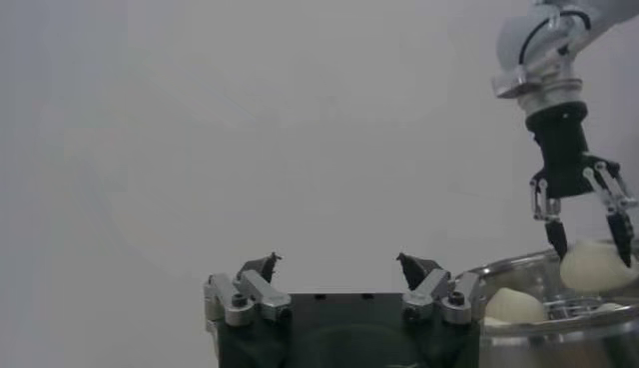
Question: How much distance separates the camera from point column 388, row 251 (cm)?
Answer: Looks like 71 cm.

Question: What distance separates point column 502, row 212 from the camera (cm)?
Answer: The camera is 74 cm from point column 502, row 212.

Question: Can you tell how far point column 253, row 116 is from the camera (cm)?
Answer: 73 cm, roughly.

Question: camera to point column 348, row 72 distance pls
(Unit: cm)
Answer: It's roughly 76 cm from the lens.

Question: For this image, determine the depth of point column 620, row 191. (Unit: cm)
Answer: About 37 cm.

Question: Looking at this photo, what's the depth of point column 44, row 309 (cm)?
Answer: It's roughly 65 cm from the lens.

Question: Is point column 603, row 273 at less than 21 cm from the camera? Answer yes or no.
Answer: No.

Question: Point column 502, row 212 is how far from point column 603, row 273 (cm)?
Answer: Somewhere around 36 cm.

